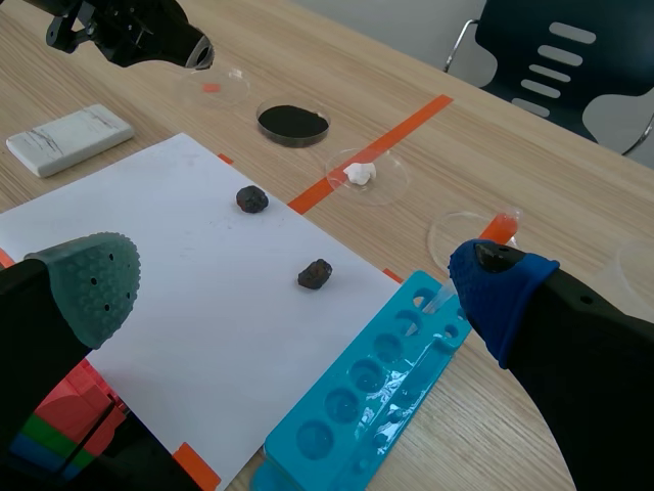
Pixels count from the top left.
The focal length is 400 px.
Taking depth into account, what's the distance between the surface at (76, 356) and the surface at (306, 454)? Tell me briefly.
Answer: About 14.5 cm, straight-line.
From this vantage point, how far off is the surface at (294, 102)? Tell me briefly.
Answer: I'd estimate 51.0 cm.
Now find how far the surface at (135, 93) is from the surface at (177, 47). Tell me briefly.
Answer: Close to 24.0 cm.
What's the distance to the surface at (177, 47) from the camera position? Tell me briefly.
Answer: The depth is 28.5 cm.
